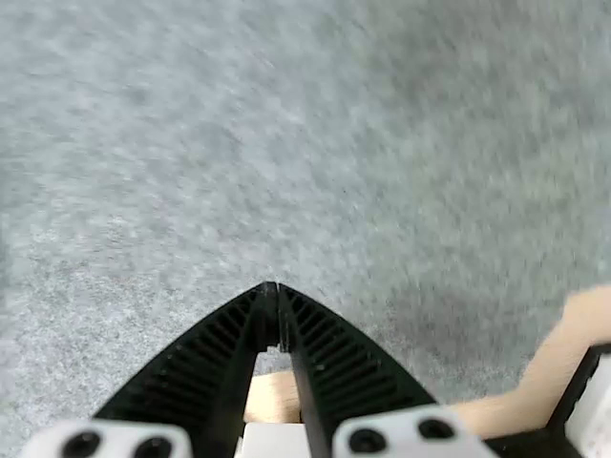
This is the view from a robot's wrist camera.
[INFO] lens-to-point at (x=348, y=42) distance: 21.6 centimeters
[INFO] sensor-to-point at (x=389, y=49) distance: 21.7 centimeters
[INFO] the point at (x=532, y=218) camera distance: 23.8 centimeters
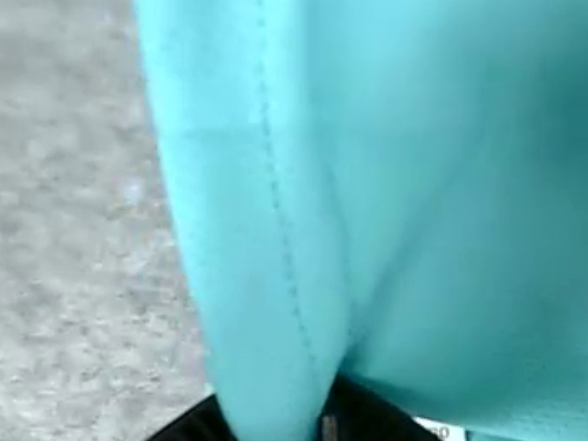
[INFO] lens-to-point at (x=47, y=159) distance: 11.8 centimeters
[INFO] sensor-to-point at (x=535, y=400) distance: 12.5 centimeters
[INFO] the point at (x=517, y=359) camera distance: 12.3 centimeters
